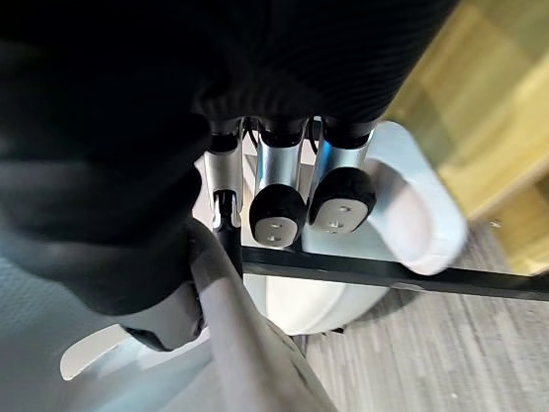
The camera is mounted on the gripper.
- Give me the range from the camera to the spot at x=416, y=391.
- 854 millimeters
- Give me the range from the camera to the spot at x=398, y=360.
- 948 millimeters
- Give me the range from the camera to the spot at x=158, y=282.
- 73 millimeters
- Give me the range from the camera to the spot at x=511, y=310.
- 668 millimeters
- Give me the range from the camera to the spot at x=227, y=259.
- 84 millimeters
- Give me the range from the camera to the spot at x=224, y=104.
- 66 millimeters
